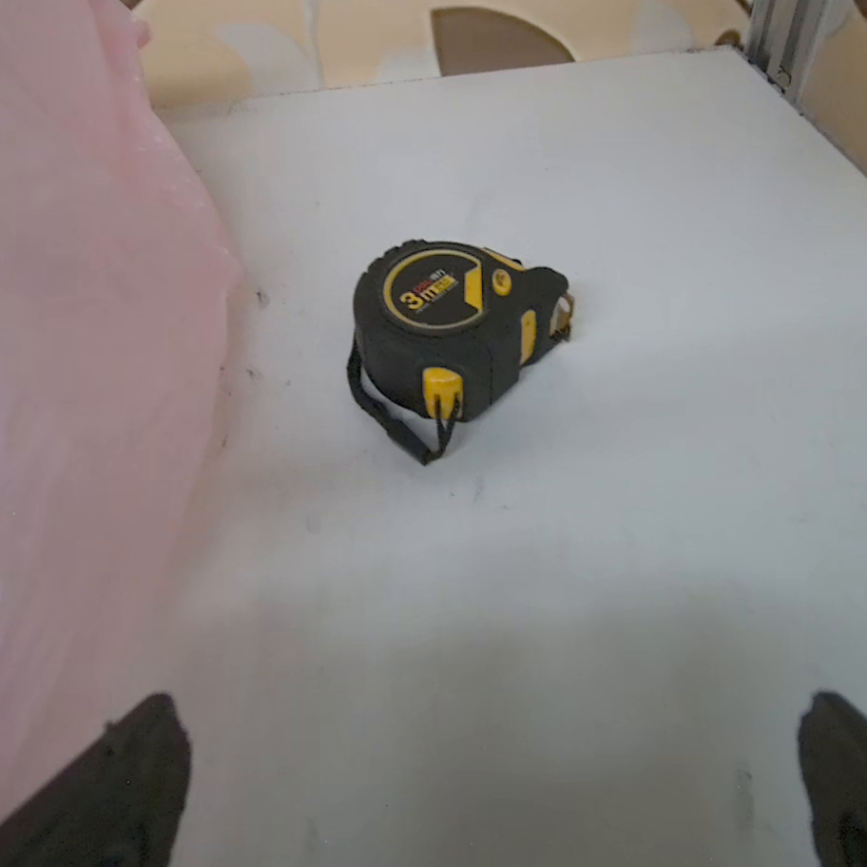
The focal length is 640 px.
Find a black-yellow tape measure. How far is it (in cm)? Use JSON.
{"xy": [451, 326], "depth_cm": 20.6}
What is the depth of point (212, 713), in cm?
16.4
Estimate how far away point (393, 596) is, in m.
0.183
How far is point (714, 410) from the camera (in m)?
0.225
